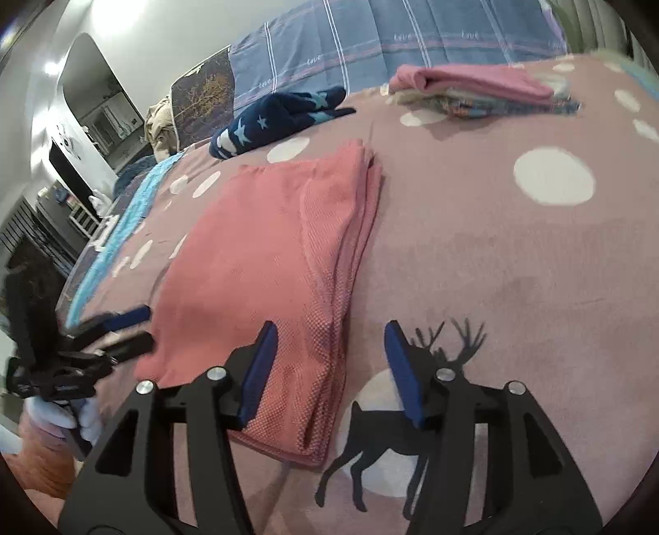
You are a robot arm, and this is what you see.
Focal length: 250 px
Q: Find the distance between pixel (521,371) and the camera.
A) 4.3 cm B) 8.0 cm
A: B) 8.0 cm
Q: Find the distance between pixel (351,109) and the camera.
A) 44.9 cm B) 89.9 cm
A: A) 44.9 cm
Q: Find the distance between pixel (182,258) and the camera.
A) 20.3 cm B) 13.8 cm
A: A) 20.3 cm
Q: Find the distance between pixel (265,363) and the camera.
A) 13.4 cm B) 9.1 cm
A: B) 9.1 cm
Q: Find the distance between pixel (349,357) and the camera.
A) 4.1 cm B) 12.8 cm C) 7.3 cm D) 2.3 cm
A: B) 12.8 cm
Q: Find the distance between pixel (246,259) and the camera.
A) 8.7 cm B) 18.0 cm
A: B) 18.0 cm
